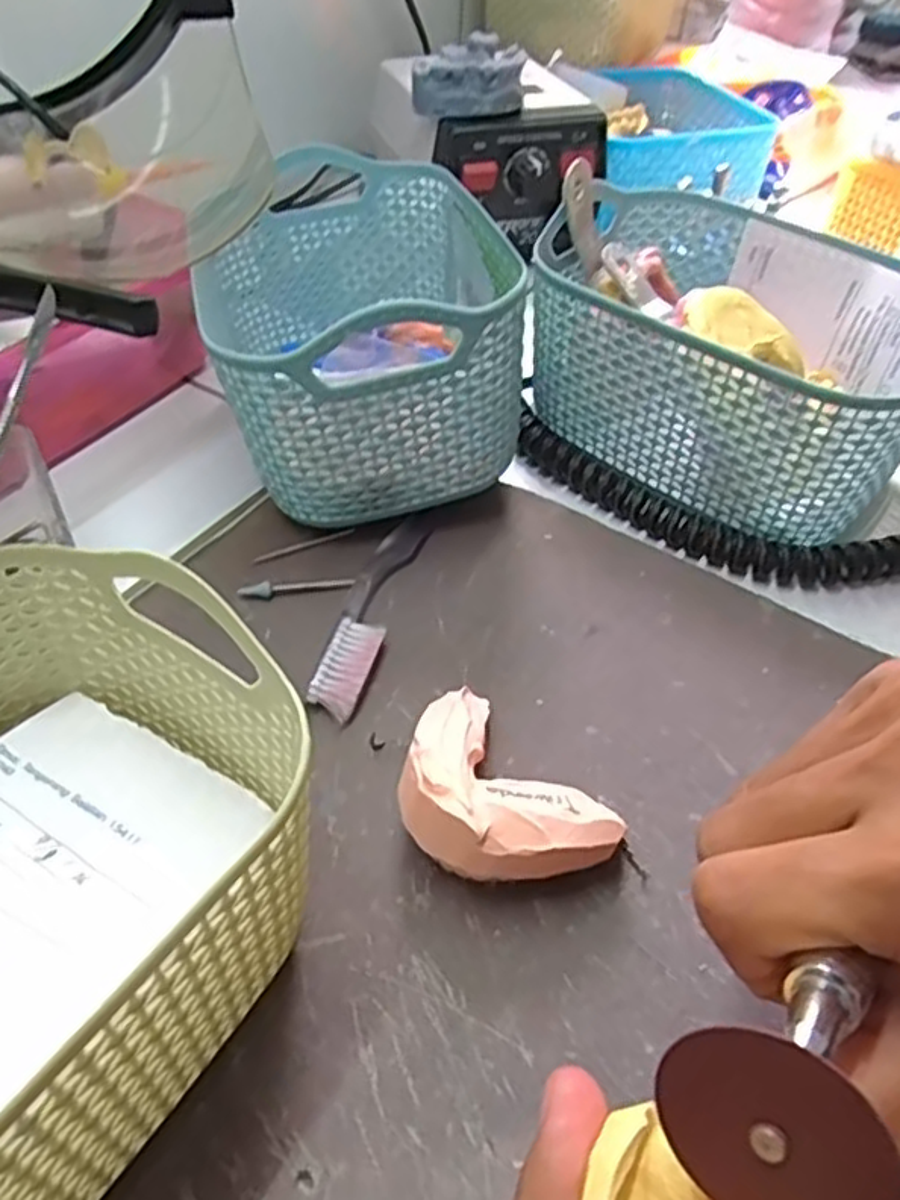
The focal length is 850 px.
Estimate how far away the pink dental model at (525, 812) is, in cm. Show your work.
Opposite edges: (425, 708), (603, 863)
Actual size ≈ 6.8 cm
Apparent size = √((603 - 425)² + (863 - 708)²) = 236 px
Distance from the camera = focal length · actual size / apparent size = 850 · 6.8 / 236 = 24.5 cm
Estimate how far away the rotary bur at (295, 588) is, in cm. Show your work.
Opposite edges: (237, 590), (352, 586)
Actual size ≈ 4.3 cm
Apparent size = √((352 - 237)² + (590 - 586)²) = 115 px
Distance from the camera = focal length · actual size / apparent size = 850 · 4.3 / 115 = 31.8 cm
